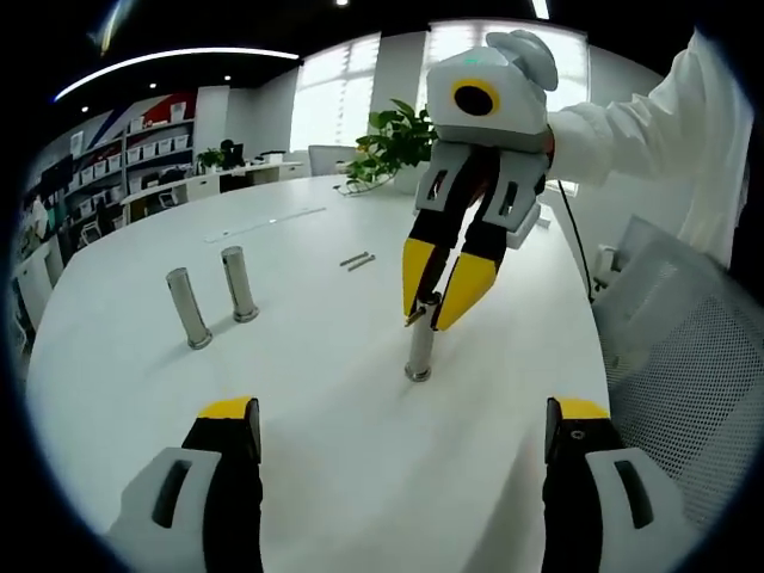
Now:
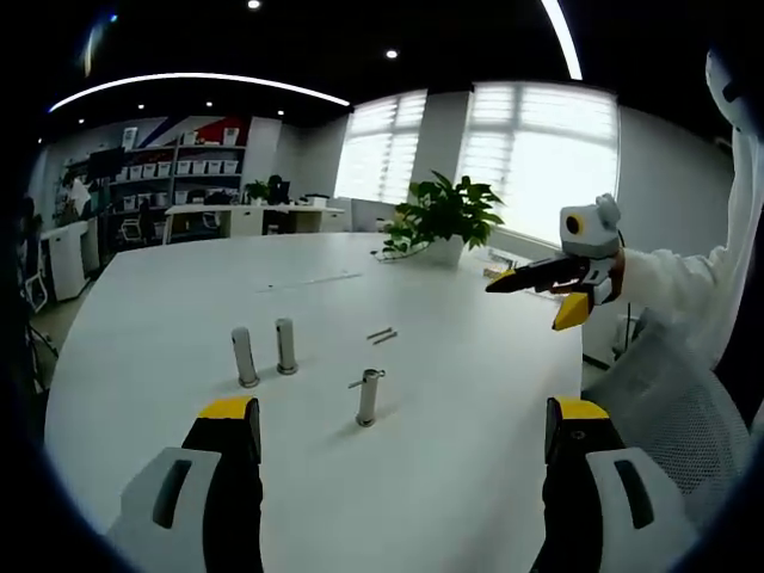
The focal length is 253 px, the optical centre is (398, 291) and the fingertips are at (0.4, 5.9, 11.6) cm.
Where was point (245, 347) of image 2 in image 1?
[187, 296]
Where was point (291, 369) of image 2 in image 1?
[250, 314]
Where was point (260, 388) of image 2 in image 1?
[214, 344]
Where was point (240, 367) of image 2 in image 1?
[185, 321]
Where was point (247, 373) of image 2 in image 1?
[196, 329]
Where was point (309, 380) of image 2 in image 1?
[273, 322]
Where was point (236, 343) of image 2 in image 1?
[174, 290]
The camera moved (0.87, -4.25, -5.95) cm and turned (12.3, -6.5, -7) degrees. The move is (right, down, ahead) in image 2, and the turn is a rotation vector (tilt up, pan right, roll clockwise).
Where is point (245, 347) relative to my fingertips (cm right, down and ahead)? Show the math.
In image 1: (187, 296)
Lens distortion: too large to triangulate
Depth by eye ≈ 21.8 cm
Right of the camera ≈ -15.5 cm
Down from the camera ≈ 5.7 cm
Offset = (right, down, depth) - fingertips = (-15.5, 5.7, 21.8) - (0.4, 5.9, 11.6) = (-15.9, -0.2, 10.2) cm
Would the fingertips close on that exact spot? no
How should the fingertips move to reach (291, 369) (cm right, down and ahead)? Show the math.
In image 1: (250, 314)
Lens distortion: too large to triangulate
Depth by eye ≈ 27.1 cm
Right of the camera ≈ -12.6 cm
Down from the camera ≈ 9.3 cm
Offset = (right, down, depth) - fingertips = (-12.6, 9.3, 27.1) - (0.4, 5.9, 11.6) = (-13.0, 3.4, 15.5) cm
Would the fingertips close on that exact spot? no
